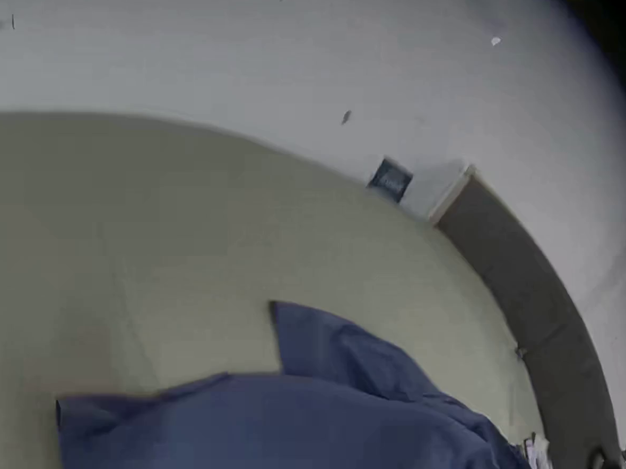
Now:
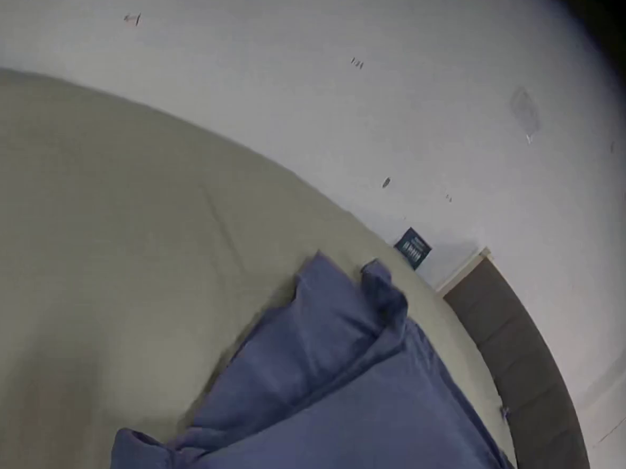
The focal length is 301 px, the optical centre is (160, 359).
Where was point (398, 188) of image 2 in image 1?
[363, 116]
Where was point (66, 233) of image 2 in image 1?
out of view
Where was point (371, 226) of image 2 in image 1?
[340, 167]
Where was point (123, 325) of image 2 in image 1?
out of view
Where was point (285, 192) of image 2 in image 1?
[223, 174]
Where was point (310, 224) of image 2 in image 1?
[259, 217]
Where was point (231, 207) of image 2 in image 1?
[138, 260]
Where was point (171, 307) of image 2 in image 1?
out of view
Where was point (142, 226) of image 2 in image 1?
[14, 382]
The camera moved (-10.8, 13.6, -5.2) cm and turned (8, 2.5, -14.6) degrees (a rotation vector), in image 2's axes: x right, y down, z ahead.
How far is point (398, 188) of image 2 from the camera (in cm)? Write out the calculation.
Match in image 1: (363, 116)
Lens distortion: too large to triangulate
Depth: about 73.6 cm
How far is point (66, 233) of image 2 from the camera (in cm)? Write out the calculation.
Match in image 1: out of view, so can't triangulate
Depth: about 21.3 cm
